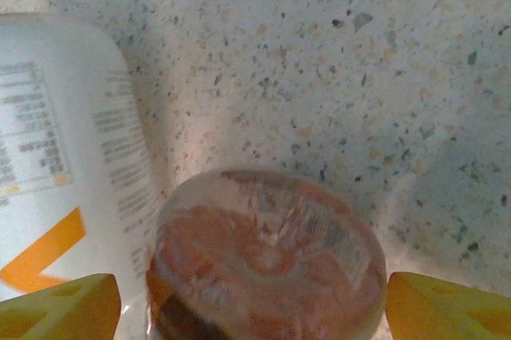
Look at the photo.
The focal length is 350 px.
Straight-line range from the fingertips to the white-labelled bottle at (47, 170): seven centimetres.
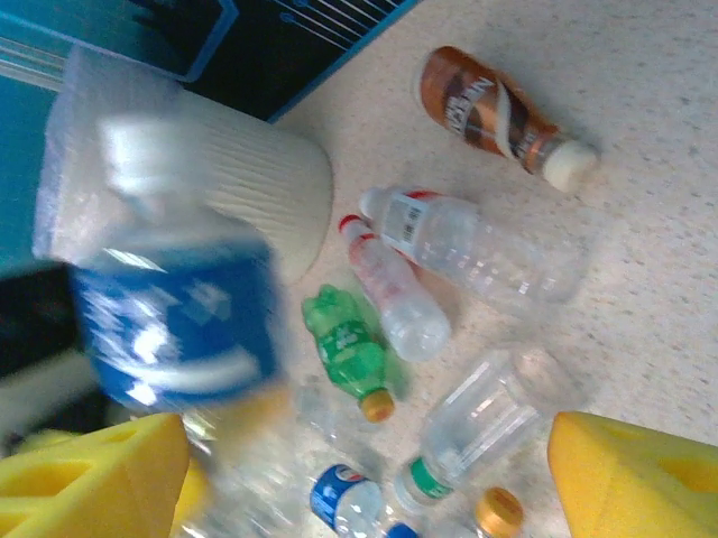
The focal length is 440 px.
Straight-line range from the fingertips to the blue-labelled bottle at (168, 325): seven centimetres.
